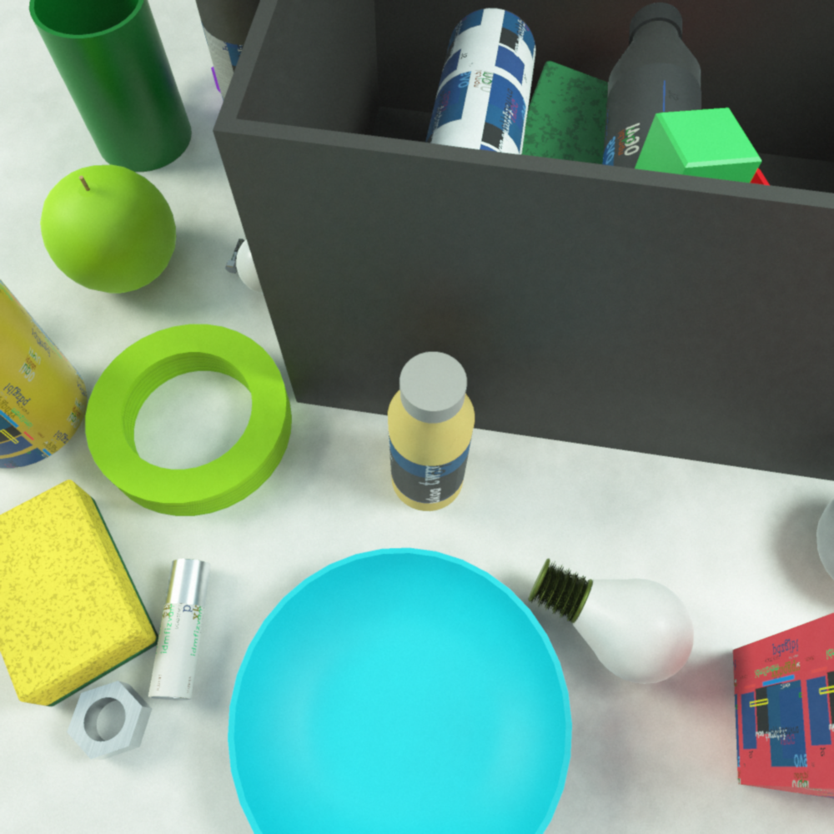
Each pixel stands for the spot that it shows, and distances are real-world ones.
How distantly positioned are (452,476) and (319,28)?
0.763 feet

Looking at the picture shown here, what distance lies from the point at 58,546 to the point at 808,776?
0.368 meters

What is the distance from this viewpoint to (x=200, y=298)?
1.637ft

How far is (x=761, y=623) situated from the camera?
41.2cm

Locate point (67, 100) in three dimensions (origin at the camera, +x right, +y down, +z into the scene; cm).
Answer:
(-26.7, -24.2, 57.4)

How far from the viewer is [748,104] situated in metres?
0.518

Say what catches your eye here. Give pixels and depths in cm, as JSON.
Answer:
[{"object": "bulb", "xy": [621, 621], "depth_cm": 36.6}, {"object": "sponge", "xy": [65, 597], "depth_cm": 38.2}]

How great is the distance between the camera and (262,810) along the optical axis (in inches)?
13.73

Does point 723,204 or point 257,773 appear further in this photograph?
point 257,773

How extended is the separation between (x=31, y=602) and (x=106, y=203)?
22.8 centimetres

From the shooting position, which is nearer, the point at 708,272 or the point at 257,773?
the point at 708,272

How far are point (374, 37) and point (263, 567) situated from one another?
36.0 centimetres

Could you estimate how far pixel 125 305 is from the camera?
49.6 cm

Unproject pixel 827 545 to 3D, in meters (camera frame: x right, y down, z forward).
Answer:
(0.216, 0.067, 0.396)

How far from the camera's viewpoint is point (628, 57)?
41.2 centimetres

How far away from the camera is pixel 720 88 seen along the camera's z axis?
1.674 feet

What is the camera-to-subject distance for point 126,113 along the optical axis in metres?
0.497

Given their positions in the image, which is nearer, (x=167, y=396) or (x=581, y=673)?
(x=581, y=673)
